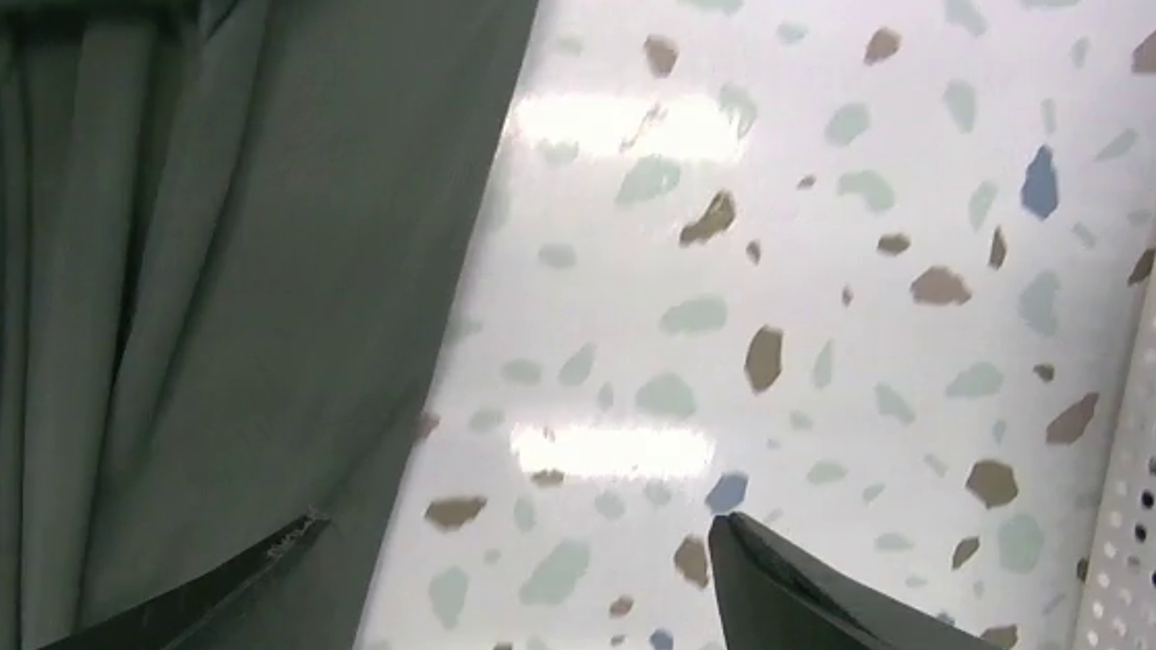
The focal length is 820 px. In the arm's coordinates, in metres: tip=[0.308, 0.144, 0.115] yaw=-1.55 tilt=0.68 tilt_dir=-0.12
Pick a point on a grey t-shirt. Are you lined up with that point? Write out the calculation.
Grey t-shirt: at (102, 299)
Where the gripper would land if lowered vertically: (487, 424)
Error right in the image ≈ -0.104 m
Error up in the image ≈ 0.040 m
Image right, in the arm's axes = (cos(yaw), sin(yaw)) = (cos(-1.55), sin(-1.55)) = (0.021, -1.000)
Image up, in the arm's axes = (-sin(yaw), cos(yaw)) = (1.000, 0.021)
Move = error right · image right + error up · image up = -0.104 · (0.021, -1.000) + 0.040 · (1.000, 0.021) = (0.038, 0.105) m
New position = tip + move = (0.308, 0.144) + (0.038, 0.105) = (0.346, 0.249) m
Distance to move = √(0.038² + 0.105²) = 0.112 m
Lined up (within 0.02 m)? 0.112 ≥ 0.02, so no
